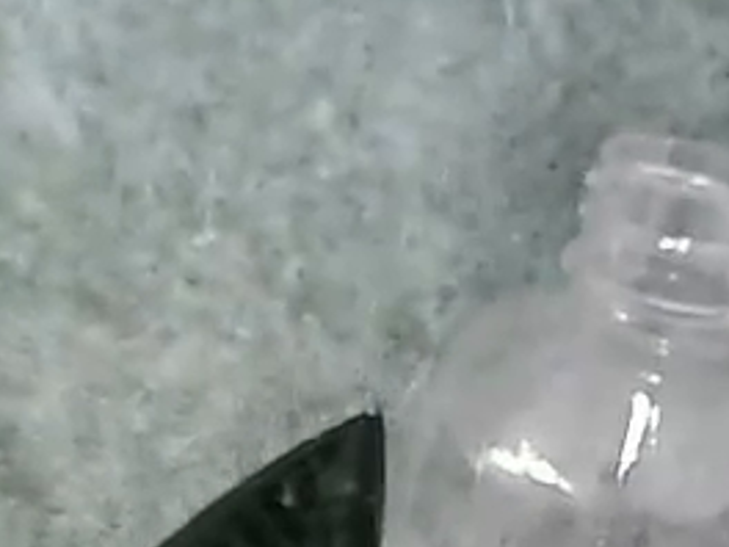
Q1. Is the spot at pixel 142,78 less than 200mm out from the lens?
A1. yes

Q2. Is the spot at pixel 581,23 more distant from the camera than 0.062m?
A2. yes

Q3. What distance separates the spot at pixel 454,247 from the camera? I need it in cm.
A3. roughly 14.2cm

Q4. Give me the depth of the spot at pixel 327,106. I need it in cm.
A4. roughly 13.7cm

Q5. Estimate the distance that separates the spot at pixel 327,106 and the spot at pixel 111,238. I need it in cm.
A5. roughly 2.9cm

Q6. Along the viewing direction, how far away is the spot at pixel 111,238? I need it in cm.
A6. roughly 14.5cm

